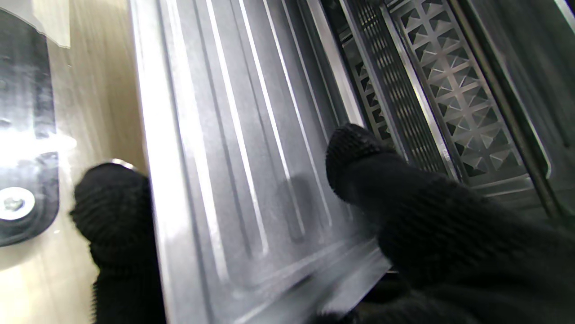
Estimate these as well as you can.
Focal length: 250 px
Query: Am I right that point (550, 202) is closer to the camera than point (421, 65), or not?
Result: Yes.
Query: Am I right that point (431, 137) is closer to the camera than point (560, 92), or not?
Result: No.
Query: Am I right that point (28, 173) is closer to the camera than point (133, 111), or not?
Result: Yes.
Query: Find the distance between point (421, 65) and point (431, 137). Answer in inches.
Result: 3.0
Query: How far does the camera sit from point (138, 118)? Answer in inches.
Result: 5.8
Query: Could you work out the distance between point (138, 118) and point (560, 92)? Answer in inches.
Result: 11.5
